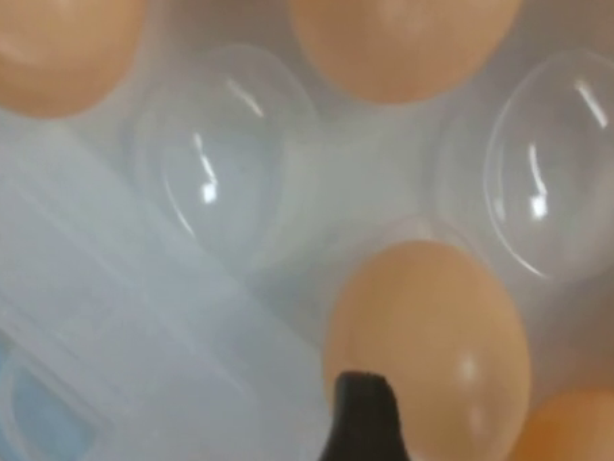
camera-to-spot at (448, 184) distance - 0.19 m
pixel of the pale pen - pale pen not found
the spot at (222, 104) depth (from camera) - 0.19 m
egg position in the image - (433, 352)
